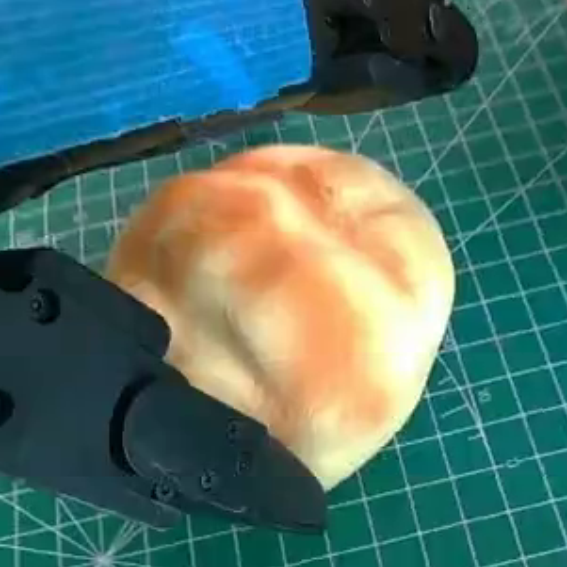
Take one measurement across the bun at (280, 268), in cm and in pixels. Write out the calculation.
True size ≈ 6.7 cm
Endpoints: (166, 179), (426, 383)
Size in pixels = √((426 − 166)² + (383 − 179)²) = 330 px
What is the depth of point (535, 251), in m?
0.18
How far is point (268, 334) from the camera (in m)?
0.13
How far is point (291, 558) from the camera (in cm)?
15.6
